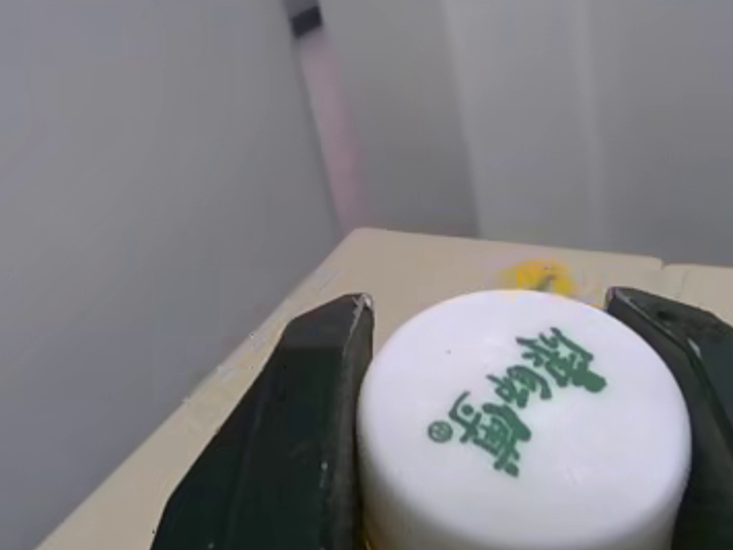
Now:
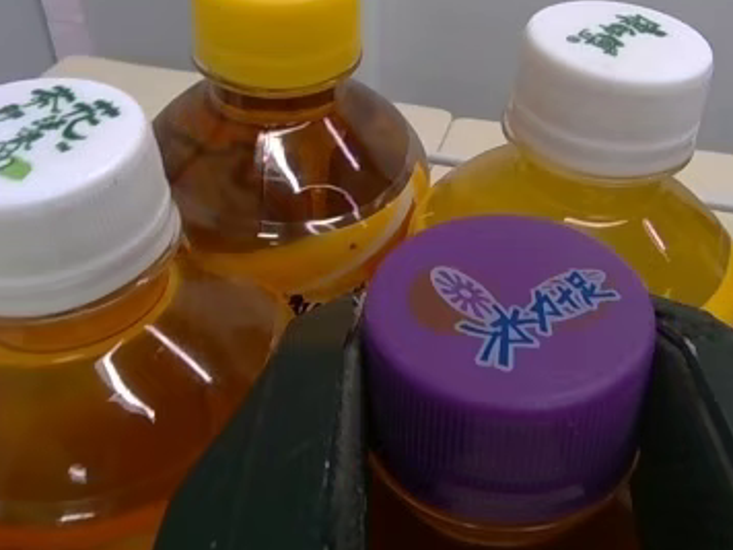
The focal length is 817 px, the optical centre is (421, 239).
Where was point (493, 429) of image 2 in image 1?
moved
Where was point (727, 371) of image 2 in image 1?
on the gripper
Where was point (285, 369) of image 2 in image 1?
on the gripper
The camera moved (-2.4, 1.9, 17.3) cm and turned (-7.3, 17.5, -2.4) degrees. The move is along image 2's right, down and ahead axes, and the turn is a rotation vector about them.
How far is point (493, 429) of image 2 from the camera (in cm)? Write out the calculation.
Same point in image 1: it moved, so can't triangulate
Estimated depth ~ 7.5 cm
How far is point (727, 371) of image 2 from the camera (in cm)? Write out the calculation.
Same point in image 1: it moves with the camera, so can't triangulate
Estimated depth ~ 7.4 cm
